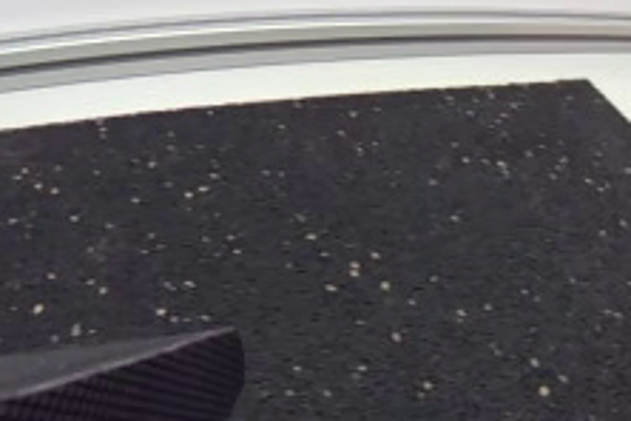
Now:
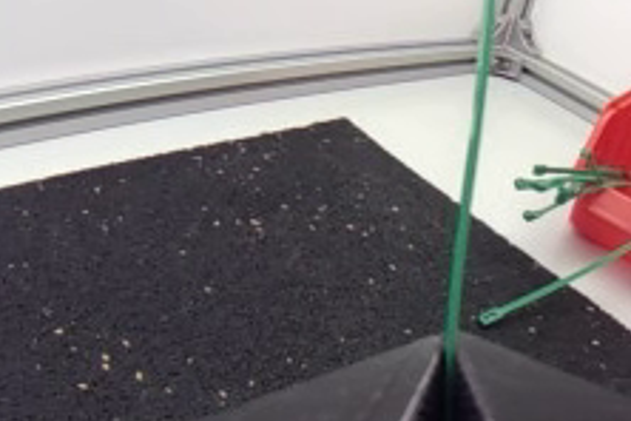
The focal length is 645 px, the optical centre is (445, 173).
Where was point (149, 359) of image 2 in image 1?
[395, 272]
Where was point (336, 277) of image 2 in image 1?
[572, 224]
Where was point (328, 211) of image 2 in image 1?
[568, 164]
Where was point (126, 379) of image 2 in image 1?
[372, 287]
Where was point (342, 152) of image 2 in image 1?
[583, 111]
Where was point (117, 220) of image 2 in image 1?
[372, 144]
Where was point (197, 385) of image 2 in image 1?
[438, 301]
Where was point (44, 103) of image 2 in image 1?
[302, 29]
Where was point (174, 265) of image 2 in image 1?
[425, 192]
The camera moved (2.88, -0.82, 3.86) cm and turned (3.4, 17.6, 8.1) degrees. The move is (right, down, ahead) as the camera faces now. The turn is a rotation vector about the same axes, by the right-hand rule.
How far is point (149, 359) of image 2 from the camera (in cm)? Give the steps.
Same point in image 1: (395, 272)
Lens distortion: too large to triangulate
Depth by eye ≈ 31.7 cm
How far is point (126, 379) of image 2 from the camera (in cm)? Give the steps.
Same point in image 1: (372, 287)
Lens distortion: too large to triangulate
Depth by eye ≈ 30.0 cm
